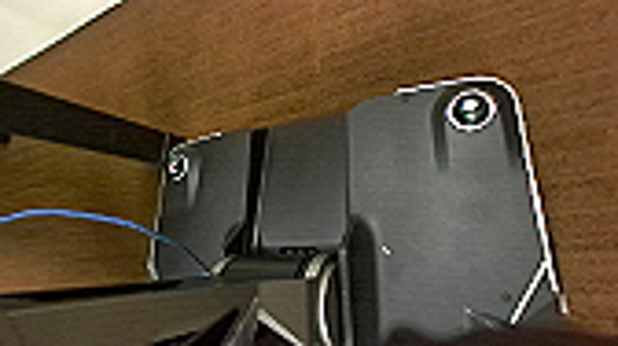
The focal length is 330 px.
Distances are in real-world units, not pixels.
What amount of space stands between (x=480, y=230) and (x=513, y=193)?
59 mm

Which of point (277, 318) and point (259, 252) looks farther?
point (259, 252)

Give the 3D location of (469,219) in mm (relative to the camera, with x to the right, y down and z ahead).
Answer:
(202, 59, 418)

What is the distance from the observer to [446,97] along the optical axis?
0.456 meters

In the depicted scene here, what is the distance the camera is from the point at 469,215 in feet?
1.372

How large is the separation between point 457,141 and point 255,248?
0.363m

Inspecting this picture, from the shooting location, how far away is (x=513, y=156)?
0.411 metres

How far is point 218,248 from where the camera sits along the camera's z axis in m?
0.581

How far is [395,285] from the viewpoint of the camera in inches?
16.98

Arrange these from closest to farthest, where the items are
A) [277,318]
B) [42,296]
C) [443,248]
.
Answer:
[42,296]
[277,318]
[443,248]

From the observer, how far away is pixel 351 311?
422mm

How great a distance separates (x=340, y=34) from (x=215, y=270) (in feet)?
1.800

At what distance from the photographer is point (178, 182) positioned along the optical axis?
674mm

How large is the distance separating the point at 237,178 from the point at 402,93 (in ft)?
1.047

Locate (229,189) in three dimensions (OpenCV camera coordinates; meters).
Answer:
(-0.143, 0.032, 0.608)

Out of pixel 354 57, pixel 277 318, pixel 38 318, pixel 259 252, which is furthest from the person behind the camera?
pixel 354 57

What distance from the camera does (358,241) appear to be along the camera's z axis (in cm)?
46.0

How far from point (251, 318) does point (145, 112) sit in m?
0.976

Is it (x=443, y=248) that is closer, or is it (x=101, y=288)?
(x=101, y=288)

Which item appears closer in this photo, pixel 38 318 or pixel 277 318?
pixel 38 318

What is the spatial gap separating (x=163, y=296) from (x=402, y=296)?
0.304m

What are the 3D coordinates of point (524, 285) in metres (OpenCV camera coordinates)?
(0.244, 0.128, 0.374)

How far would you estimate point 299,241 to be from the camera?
0.540m
